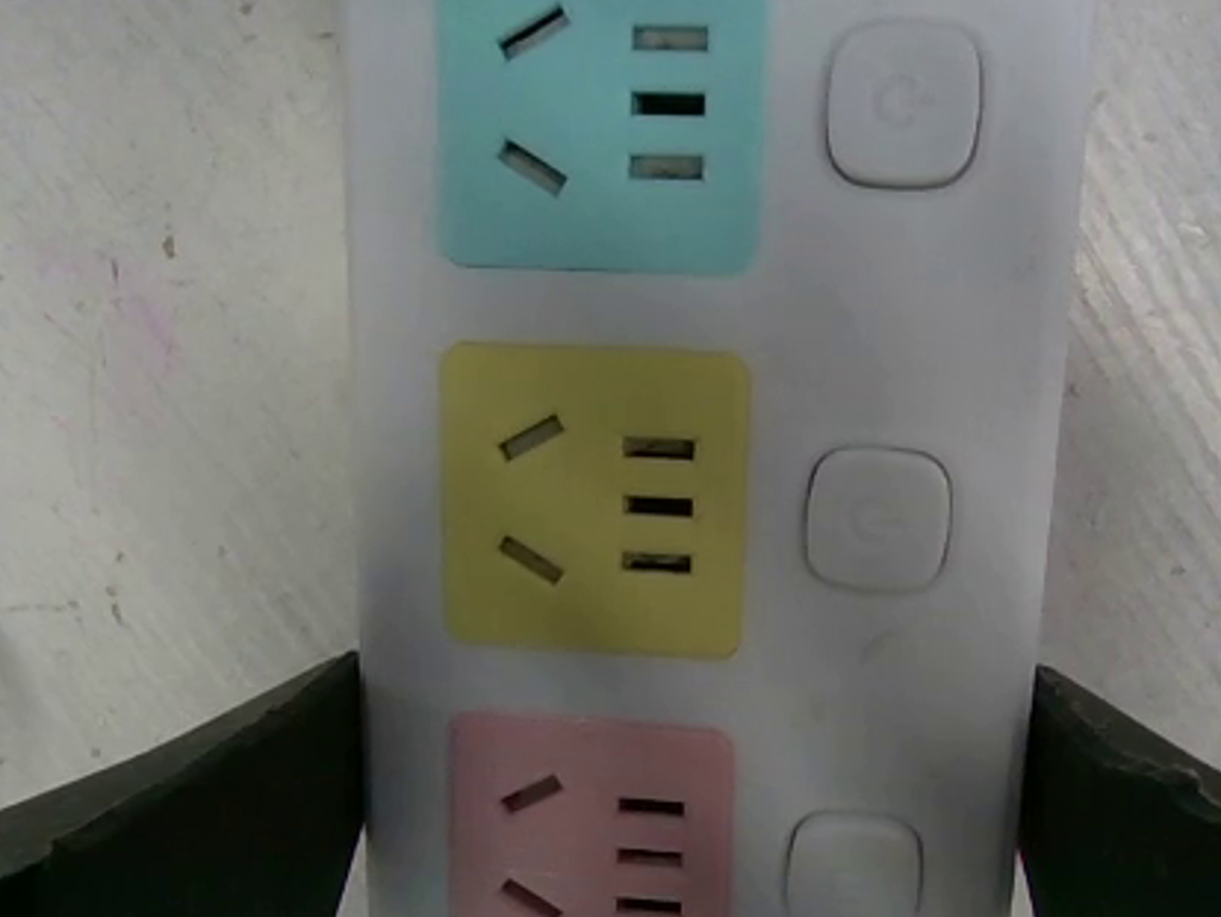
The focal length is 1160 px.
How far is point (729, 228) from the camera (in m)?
0.120
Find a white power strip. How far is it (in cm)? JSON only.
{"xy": [721, 125], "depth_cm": 11.8}
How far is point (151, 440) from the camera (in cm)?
17.3
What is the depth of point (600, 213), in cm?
12.0
